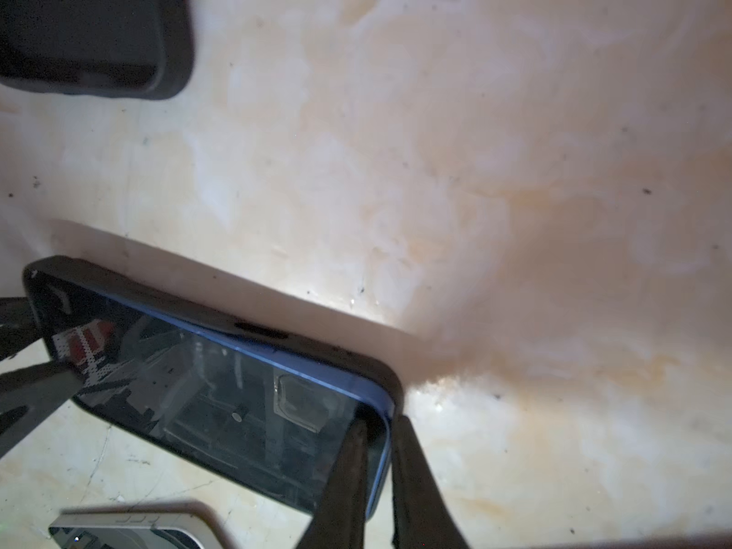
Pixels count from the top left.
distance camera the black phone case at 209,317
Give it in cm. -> 11.0 cm.
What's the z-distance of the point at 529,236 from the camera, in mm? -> 79 mm.
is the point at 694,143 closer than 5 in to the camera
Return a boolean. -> True
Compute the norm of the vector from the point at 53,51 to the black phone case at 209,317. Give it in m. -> 0.088 m.
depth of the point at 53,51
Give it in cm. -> 9.6 cm.
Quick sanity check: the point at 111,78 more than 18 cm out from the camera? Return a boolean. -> False
